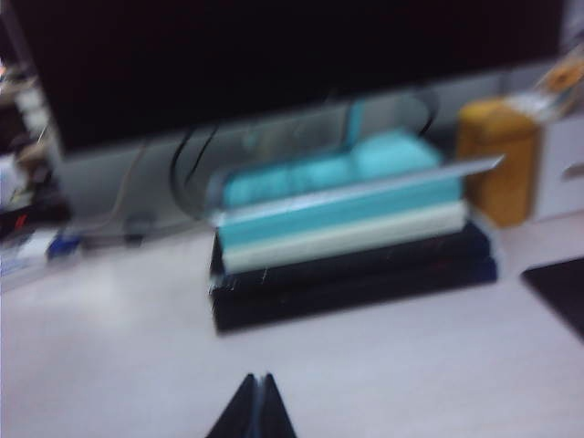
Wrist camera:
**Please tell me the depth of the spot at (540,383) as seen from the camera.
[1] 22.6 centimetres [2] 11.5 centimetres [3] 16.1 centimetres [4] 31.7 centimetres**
[4]

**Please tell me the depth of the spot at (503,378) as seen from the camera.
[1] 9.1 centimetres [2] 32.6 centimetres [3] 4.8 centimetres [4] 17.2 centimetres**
[2]

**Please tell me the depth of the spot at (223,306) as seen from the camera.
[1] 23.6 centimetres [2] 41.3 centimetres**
[2]

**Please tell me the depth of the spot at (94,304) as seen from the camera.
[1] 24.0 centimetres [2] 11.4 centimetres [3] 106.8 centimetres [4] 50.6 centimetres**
[4]

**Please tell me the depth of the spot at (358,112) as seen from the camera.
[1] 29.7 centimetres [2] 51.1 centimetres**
[2]

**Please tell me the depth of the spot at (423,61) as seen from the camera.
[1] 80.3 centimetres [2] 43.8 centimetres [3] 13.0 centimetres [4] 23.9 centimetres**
[2]

